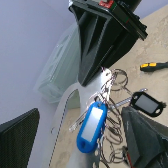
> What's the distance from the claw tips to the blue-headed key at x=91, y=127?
It measures 0.020 m.
